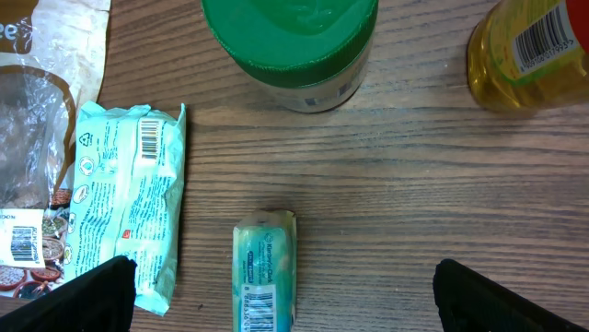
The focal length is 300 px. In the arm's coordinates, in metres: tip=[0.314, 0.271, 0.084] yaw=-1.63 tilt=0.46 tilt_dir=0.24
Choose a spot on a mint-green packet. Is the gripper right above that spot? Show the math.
Mint-green packet: at (264, 233)
Going straight down, the gripper lands at: (314, 222)
Error right in the picture ≈ -0.019 m
Error up in the picture ≈ 0.003 m
Picture right, in the arm's axes = (cos(yaw), sin(yaw)) = (cos(-1.63), sin(-1.63)) = (-0.059, -0.998)
Picture up, in the arm's axes = (-sin(yaw), cos(yaw)) = (0.998, -0.059)
Move = error right × picture right + error up × picture up = -0.019 × (-0.059, -0.998) + 0.003 × (0.998, -0.059) = (0.004, 0.019) m
Target = tip + move = (0.314, 0.271) + (0.004, 0.019) = (0.318, 0.290) m
Length of the move = √(0.004² + 0.019²) = 0.019 m
Lined up (within 0.02 m)? 0.019 < 0.02, so yes
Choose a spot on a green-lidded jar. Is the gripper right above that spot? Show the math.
Green-lidded jar: at (297, 41)
Going straight down, the gripper lands at: (314, 222)
Error right in the picture ≈ 0.000 m
Error up in the picture ≈ 0.078 m
Picture right, in the arm's axes = (cos(yaw), sin(yaw)) = (cos(-1.63), sin(-1.63)) = (-0.059, -0.998)
Picture up, in the arm's axes = (-sin(yaw), cos(yaw)) = (0.998, -0.059)
Move = error right × picture right + error up × picture up = 0.000 × (-0.059, -0.998) + 0.078 × (0.998, -0.059) = (0.078, -0.005) m
Target = tip + move = (0.314, 0.271) + (0.078, -0.005) = (0.392, 0.266) m
Length of the move = √(0.078² + (-0.005)²) = 0.078 m
Lined up (within 0.02 m)? 0.078 ≥ 0.02, so no
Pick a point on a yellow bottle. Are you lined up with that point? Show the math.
Yellow bottle: at (528, 46)
Going straight down, the gripper lands at: (314, 222)
Error right in the picture ≈ 0.091 m
Error up in the picture ≈ 0.084 m
Picture right, in the arm's axes = (cos(yaw), sin(yaw)) = (cos(-1.63), sin(-1.63)) = (-0.059, -0.998)
Picture up, in the arm's axes = (-sin(yaw), cos(yaw)) = (0.998, -0.059)
Move = error right × picture right + error up × picture up = 0.091 × (-0.059, -0.998) + 0.084 × (0.998, -0.059) = (0.078, -0.096) m
Target = tip + move = (0.314, 0.271) + (0.078, -0.096) = (0.392, 0.175) m
Length of the move = √(0.078² + (-0.096)²) = 0.124 m
Lined up (within 0.02 m)? 0.124 ≥ 0.02, so no
